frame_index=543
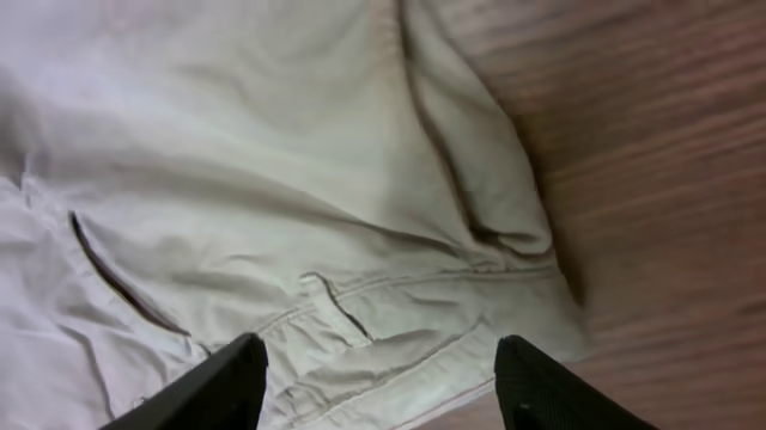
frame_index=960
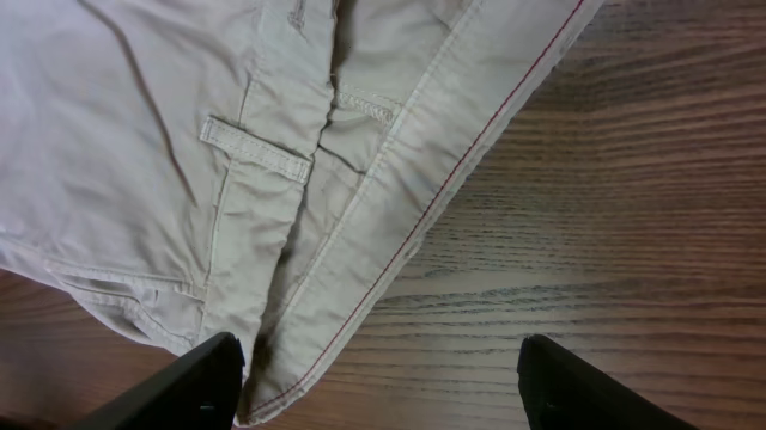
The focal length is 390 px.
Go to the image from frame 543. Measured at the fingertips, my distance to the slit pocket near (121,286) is 23 centimeters.
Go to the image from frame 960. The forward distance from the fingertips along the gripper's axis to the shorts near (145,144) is 15 centimeters.
